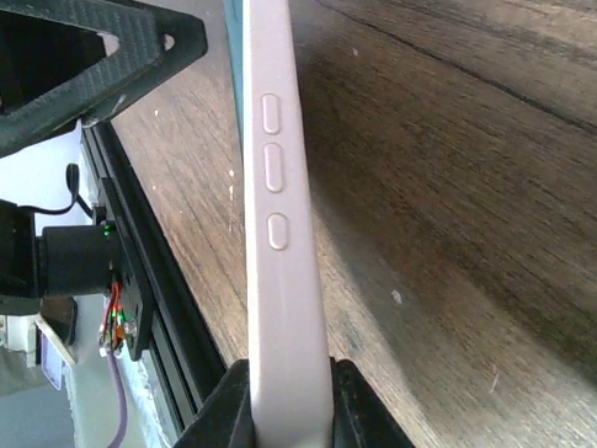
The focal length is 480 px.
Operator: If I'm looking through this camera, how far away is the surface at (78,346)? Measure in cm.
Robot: 74.1 cm
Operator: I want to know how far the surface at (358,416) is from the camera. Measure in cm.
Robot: 7.0 cm
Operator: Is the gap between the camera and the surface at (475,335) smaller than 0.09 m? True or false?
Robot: False
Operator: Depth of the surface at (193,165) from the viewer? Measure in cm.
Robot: 28.3 cm
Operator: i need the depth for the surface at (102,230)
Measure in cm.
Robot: 41.8 cm
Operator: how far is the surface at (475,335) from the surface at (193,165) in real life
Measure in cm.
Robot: 20.4 cm
